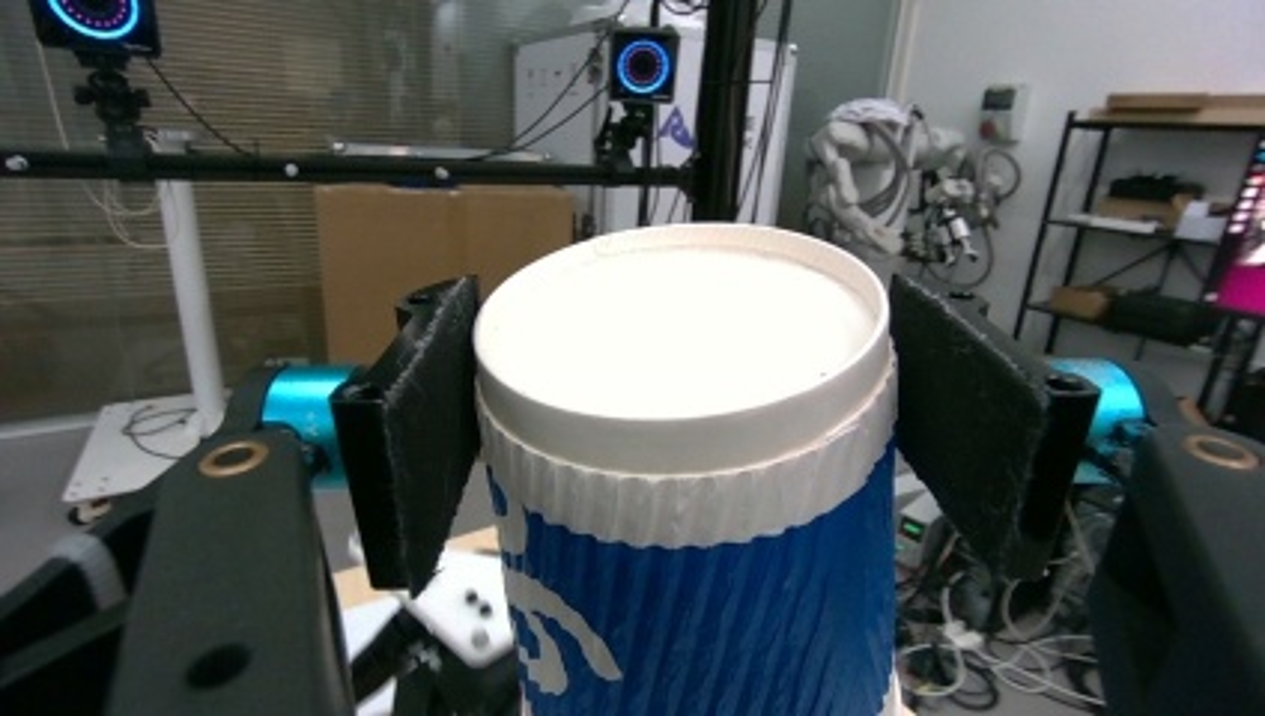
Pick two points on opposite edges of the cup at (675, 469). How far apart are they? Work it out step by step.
True size ≈ 5.3 cm
Endpoints: (490, 469), (890, 469)
Size in the image = 890 - 490 = 400 px
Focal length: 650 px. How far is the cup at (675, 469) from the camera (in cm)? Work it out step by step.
Distance = focal length * true size / size in the image = 650 * 5.3 / 400 = 8.6 cm
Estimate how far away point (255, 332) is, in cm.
233.2
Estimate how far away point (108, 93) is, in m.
0.925
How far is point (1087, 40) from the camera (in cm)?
282.8
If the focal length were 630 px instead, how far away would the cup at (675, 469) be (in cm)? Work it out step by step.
Distance = focal length * true size / size in the image = 630 * 5.3 / 400 = 8.3 cm
